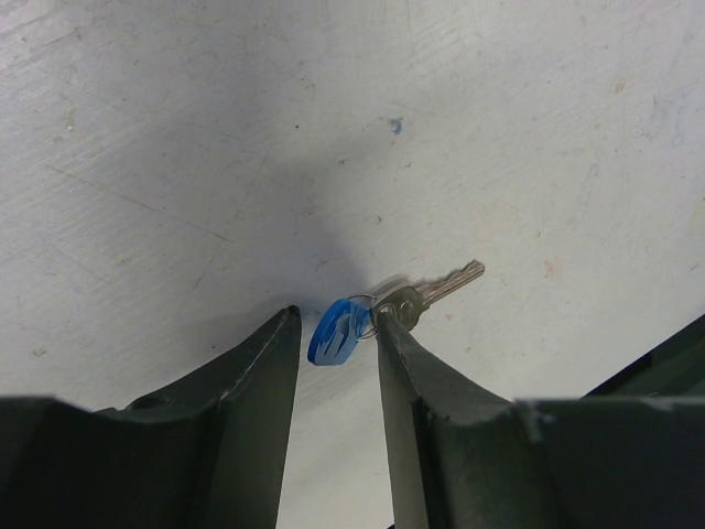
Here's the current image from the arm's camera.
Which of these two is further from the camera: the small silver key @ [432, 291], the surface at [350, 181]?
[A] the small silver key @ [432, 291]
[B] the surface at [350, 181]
A

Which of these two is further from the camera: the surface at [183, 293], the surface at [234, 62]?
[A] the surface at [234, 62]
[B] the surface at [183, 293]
B

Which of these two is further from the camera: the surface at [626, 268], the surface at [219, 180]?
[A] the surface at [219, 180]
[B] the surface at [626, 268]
B

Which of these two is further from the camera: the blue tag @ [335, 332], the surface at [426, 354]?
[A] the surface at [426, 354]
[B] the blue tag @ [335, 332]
B

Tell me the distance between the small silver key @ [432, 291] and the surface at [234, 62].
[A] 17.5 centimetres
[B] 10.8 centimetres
B

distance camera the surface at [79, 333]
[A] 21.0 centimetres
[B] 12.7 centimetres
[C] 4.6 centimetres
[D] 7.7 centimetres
B

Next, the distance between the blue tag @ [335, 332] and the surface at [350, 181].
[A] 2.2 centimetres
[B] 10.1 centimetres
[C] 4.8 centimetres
C

